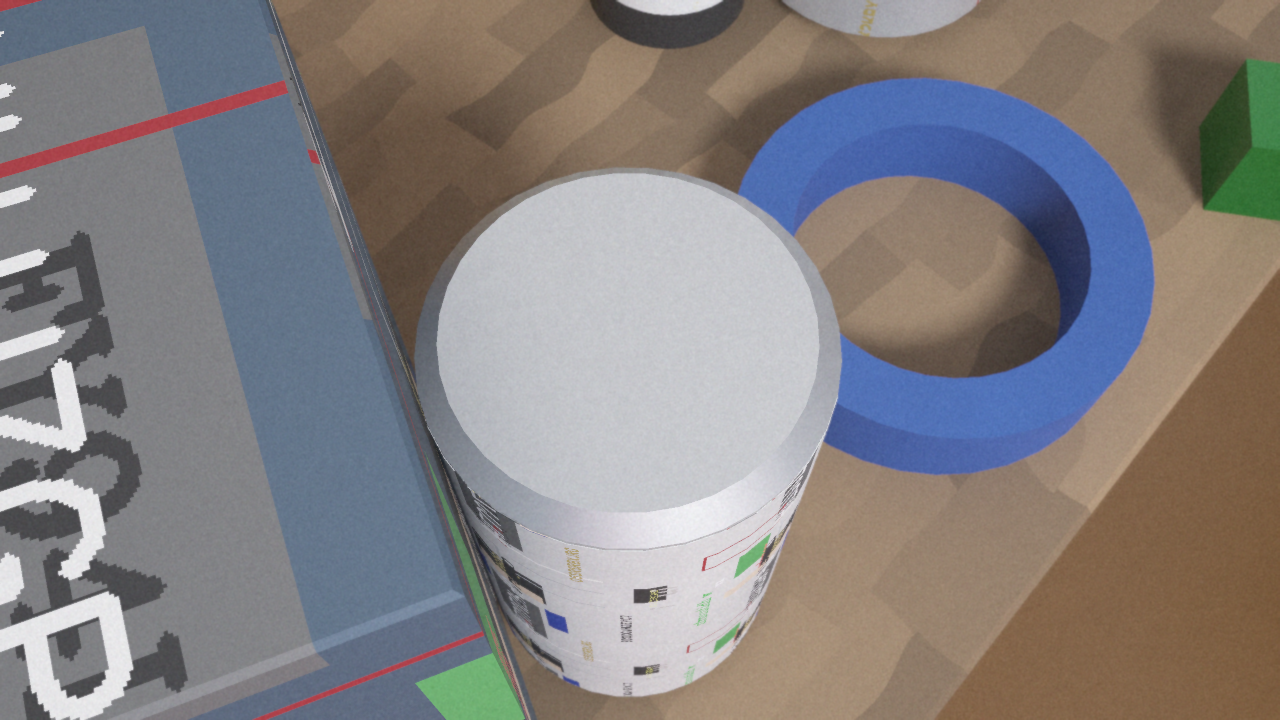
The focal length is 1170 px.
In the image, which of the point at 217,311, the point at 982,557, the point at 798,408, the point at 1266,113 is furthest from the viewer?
the point at 1266,113

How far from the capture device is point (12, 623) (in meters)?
0.104

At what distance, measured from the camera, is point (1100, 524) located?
3.296ft

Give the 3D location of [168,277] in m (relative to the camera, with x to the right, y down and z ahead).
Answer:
(-0.048, -0.008, 0.119)

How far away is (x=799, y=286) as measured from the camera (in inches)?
7.15

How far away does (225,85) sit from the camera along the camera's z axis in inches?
5.13

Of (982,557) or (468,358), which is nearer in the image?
(468,358)

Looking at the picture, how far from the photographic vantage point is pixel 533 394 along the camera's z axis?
0.569ft

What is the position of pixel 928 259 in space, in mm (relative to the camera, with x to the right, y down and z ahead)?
(80, -28, 326)

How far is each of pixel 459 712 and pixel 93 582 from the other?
0.054 metres

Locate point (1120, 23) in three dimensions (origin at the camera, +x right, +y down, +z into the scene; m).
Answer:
(0.149, -0.104, 0.364)

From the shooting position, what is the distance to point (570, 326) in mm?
178

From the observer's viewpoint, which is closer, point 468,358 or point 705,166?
point 468,358

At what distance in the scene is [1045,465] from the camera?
299 mm

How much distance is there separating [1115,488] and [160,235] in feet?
3.338

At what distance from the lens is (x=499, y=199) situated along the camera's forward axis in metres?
0.334

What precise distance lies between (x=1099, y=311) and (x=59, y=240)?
0.800ft

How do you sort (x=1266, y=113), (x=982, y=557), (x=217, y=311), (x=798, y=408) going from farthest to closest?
(x=1266, y=113) → (x=982, y=557) → (x=798, y=408) → (x=217, y=311)

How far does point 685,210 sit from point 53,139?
0.306 ft

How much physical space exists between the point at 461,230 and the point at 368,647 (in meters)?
0.232

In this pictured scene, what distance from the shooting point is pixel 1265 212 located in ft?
1.083

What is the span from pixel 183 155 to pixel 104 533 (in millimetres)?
42

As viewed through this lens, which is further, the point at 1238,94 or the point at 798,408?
the point at 1238,94
